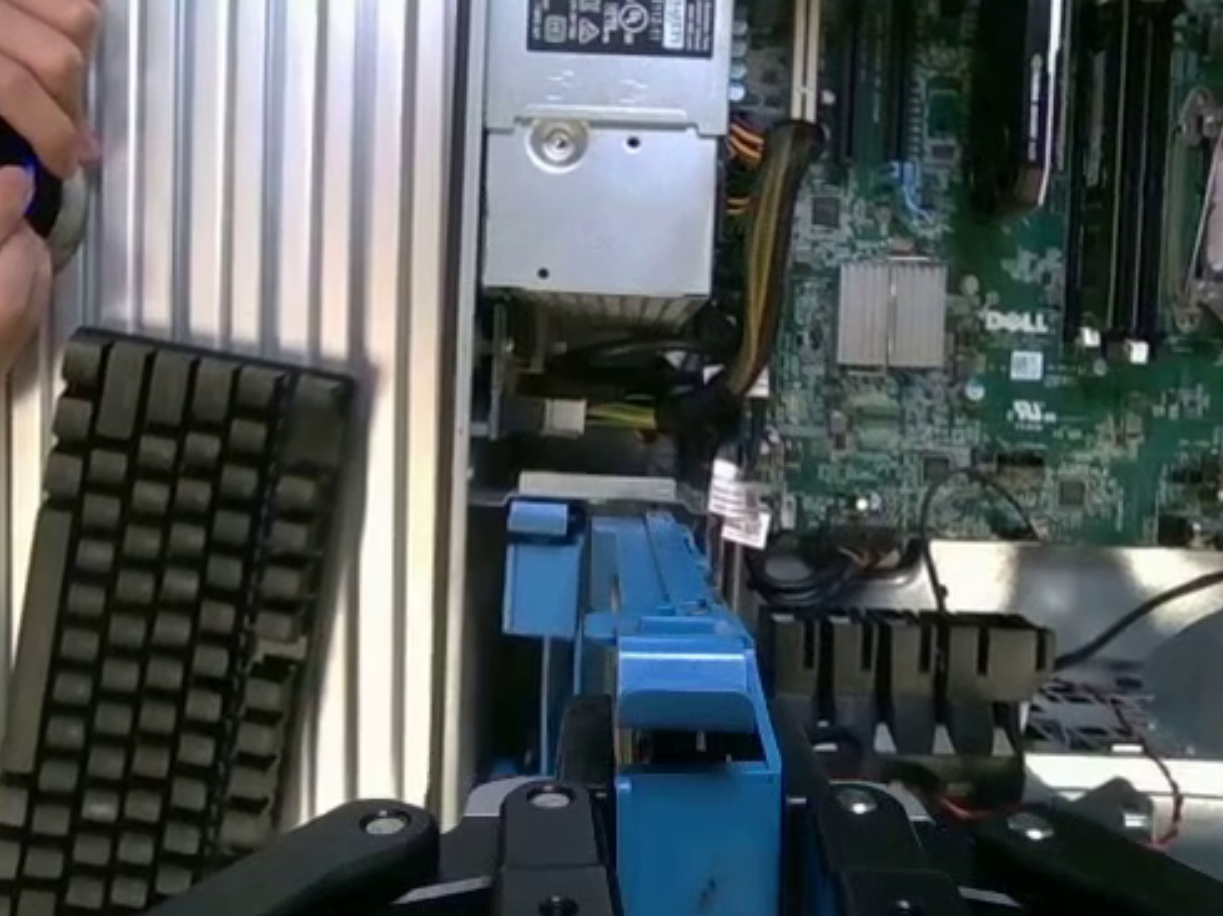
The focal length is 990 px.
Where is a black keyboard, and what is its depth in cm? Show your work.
Location: (193, 470)
Edges: (16, 661), (294, 707)
Apparent size = √((294 - 16)² + (707 - 661)²) = 282 px
Real size ≈ 11.9 cm
Depth = focal length · real size / apparent size = 990 · 11.9 / 282 = 41.8 cm
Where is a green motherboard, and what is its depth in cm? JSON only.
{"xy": [1214, 428], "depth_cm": 41.5}
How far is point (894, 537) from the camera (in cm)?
41.7
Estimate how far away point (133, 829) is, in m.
0.416
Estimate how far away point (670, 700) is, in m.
0.123
